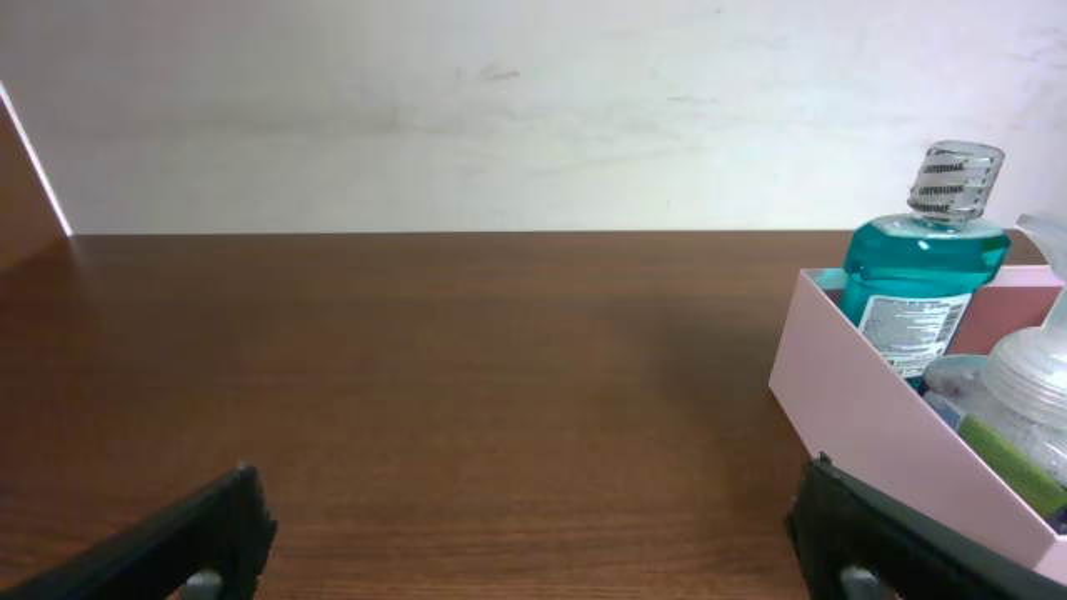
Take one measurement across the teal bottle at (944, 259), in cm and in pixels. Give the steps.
Actual size ≈ 6.9 cm
Opposite edges: (881, 218), (982, 284)
Apparent size = √((982 − 881)² + (284 − 218)²) = 121 px
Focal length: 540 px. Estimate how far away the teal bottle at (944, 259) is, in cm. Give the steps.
Depth = focal length × actual size ÷ apparent size = 540 × 6.9 ÷ 121 = 30.8 cm
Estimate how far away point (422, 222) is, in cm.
63.5
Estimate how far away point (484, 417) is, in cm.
35.9
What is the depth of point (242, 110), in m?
0.57
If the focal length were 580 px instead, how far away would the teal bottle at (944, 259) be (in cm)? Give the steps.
Depth = focal length × actual size ÷ apparent size = 580 × 6.9 ÷ 121 = 33.1 cm
